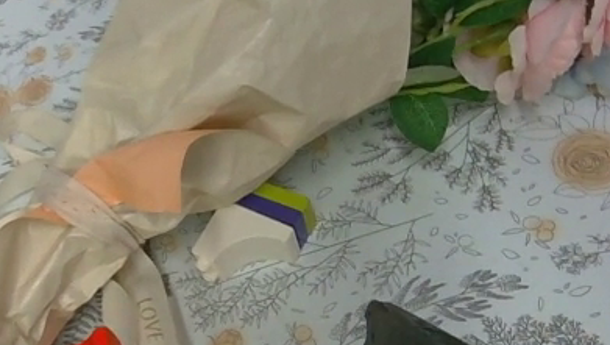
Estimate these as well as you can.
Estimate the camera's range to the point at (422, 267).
~15.8 inches

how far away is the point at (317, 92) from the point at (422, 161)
~4.1 inches

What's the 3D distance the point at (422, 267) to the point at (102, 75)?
~8.4 inches

